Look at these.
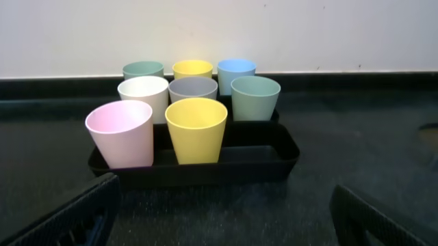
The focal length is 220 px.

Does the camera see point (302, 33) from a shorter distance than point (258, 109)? nope
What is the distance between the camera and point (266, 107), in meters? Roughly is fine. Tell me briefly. 0.32 m.
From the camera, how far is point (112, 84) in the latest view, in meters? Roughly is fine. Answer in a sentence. That's 0.48 m.
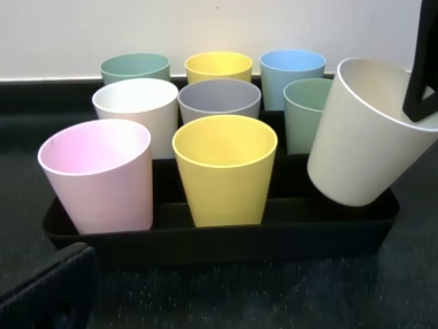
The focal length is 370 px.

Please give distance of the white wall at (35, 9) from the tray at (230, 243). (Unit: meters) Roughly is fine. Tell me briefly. 0.38 m or so.
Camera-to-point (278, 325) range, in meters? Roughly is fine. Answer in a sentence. It's about 0.24 m away.
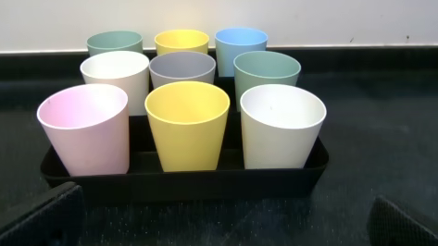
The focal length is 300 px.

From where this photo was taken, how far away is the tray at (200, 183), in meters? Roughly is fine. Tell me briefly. Close to 0.27 m.
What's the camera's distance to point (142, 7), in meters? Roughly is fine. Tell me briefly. Estimated at 0.44 m.
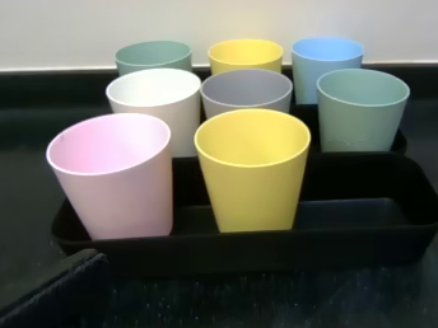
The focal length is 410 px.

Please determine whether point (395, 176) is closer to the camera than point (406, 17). yep
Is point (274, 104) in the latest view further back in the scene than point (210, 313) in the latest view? yep
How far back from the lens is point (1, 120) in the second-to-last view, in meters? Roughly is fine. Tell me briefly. 0.39 m from the camera.
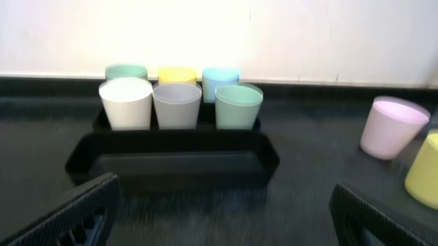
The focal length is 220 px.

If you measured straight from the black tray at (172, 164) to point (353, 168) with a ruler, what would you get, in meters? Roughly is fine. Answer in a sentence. They're about 0.28 m apart.
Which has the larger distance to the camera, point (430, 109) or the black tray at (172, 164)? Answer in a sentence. I think point (430, 109).
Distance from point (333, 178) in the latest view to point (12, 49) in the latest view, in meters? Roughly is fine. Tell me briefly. roughly 0.62 m
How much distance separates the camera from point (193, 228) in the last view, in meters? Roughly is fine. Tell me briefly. Looks like 0.24 m.
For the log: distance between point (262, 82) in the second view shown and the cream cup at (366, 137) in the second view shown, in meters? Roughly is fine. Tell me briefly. 0.22 m
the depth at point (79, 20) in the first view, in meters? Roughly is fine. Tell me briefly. Estimated at 0.42 m.
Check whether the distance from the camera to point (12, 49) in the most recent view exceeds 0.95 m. nope
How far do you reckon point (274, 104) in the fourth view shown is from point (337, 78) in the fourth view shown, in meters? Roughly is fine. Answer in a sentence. My estimate is 0.07 m.
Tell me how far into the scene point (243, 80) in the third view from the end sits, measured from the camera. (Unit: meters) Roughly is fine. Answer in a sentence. It's about 0.32 m away.
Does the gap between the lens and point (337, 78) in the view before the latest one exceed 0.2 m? yep
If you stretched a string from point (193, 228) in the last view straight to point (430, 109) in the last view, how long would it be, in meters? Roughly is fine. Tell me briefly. Best guess: 0.68 m.
